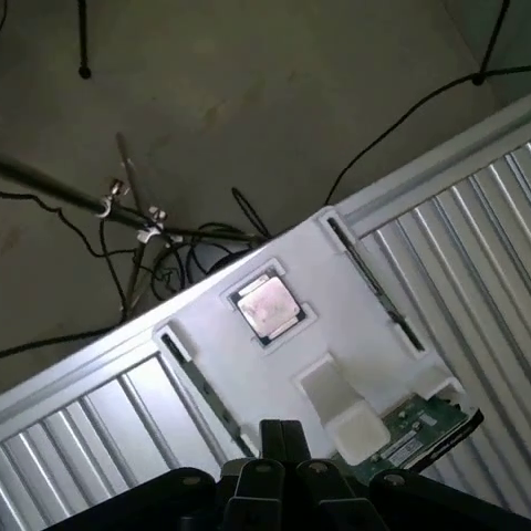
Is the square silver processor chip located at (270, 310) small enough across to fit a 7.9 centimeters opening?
Yes.
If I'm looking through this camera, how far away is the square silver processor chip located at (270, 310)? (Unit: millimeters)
366 millimeters.
